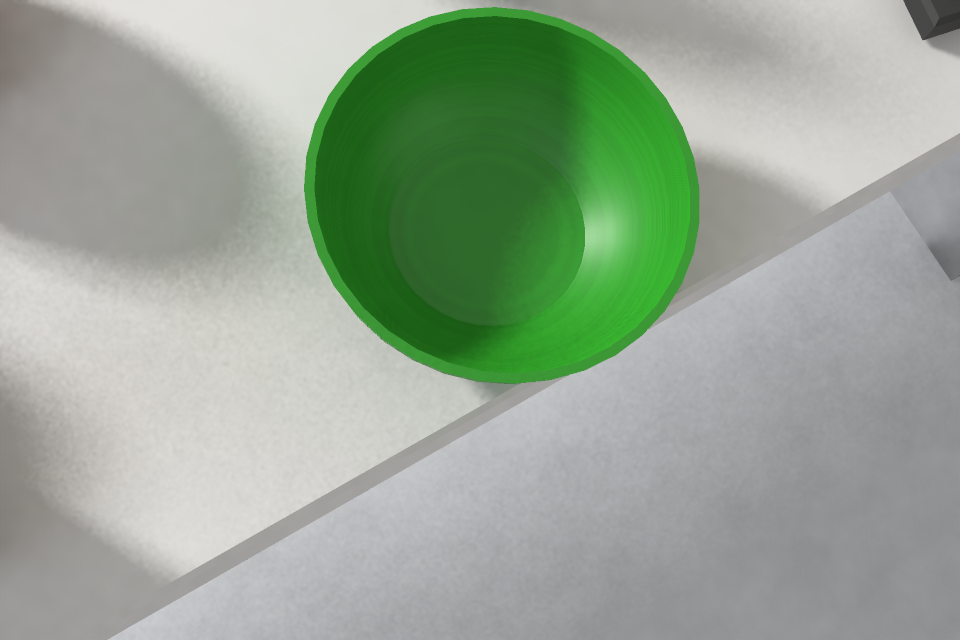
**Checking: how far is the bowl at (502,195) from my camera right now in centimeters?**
51.1

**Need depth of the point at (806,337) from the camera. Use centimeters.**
122.9

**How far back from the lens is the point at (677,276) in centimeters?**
47.1

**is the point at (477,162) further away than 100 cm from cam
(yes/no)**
No

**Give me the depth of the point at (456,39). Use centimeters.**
49.3

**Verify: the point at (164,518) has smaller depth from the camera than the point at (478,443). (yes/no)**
Yes

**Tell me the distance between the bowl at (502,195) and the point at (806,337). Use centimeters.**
76.1

